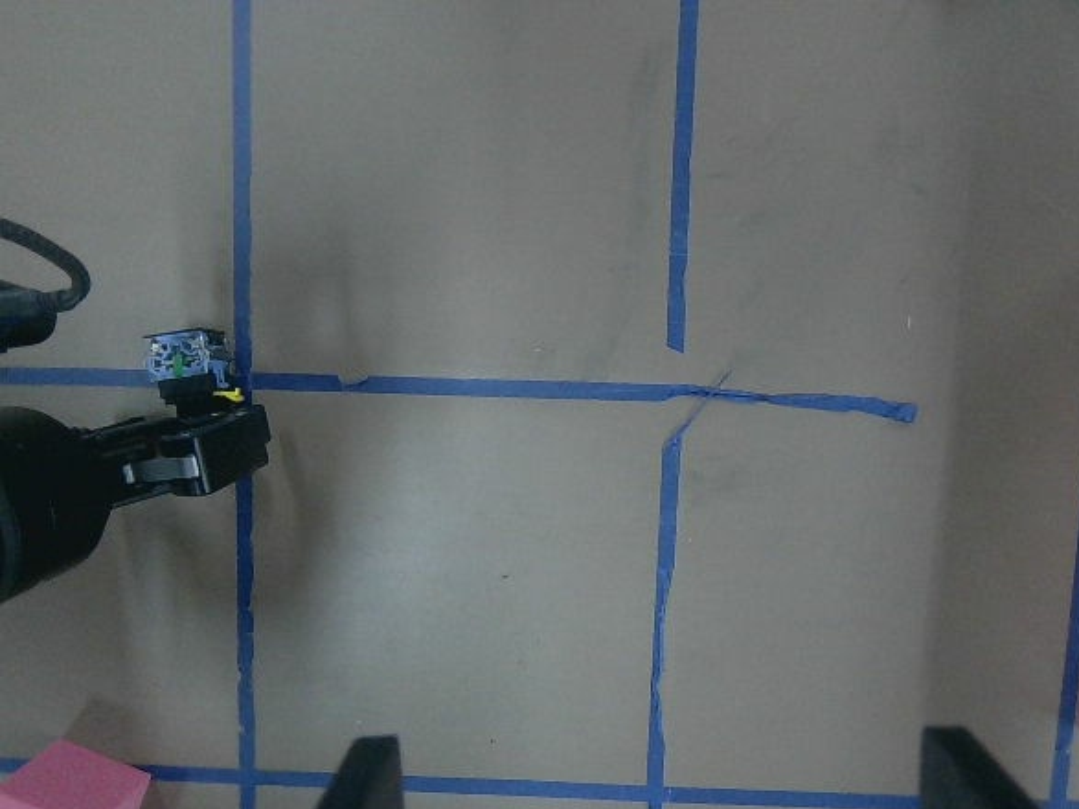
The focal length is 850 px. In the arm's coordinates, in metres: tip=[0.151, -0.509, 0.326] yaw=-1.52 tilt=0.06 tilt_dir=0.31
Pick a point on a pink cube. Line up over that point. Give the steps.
Pink cube: pixel (70, 804)
Going straight down, the gripper lands at: (627, 517)
Error right in the picture ≈ -0.310 m
Error up in the picture ≈ -0.147 m
Picture right, in the arm's axes = (cos(yaw), sin(yaw)) = (cos(-1.52), sin(-1.52)) = (0.051, -0.999)
Picture up, in the arm's axes = (-sin(yaw), cos(yaw)) = (0.999, 0.051)
Move = error right · picture right + error up · picture up = -0.310 · (0.051, -0.999) + (-0.147) · (0.999, 0.051) = (-0.163, 0.302) m
New position = tip + move = (0.151, -0.509) + (-0.163, 0.302) = (-0.012, -0.207) m
Length of the move = √((-0.163)² + 0.302²) = 0.343 m
Lined up to begin with (within 0.02 m)? 0.343 ≥ 0.02, so no
